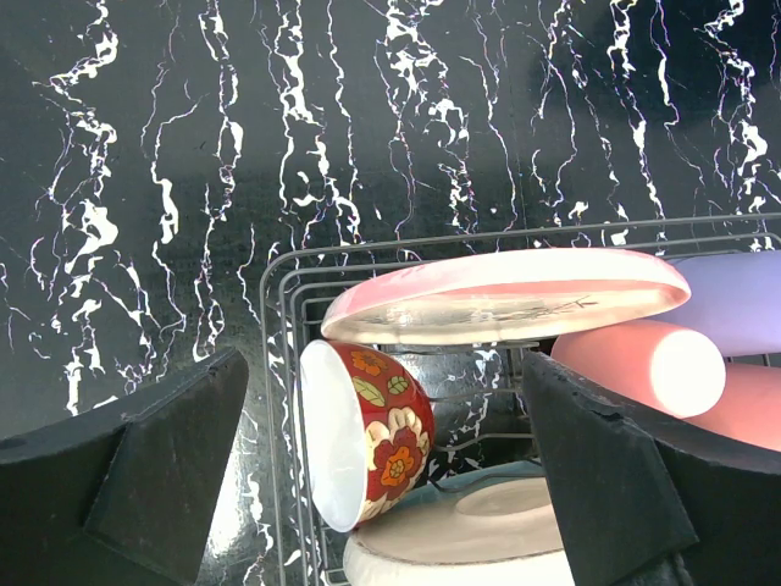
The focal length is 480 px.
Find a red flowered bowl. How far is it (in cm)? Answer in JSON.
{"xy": [367, 412], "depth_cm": 25.1}
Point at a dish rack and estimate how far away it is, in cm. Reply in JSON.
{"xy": [319, 546], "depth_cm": 36.3}
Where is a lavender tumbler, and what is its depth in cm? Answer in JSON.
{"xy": [734, 305], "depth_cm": 33.2}
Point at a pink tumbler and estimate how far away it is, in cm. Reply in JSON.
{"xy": [660, 365], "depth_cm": 28.2}
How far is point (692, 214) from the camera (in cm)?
44.7
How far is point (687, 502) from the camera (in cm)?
6.9
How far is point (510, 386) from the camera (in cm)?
40.0
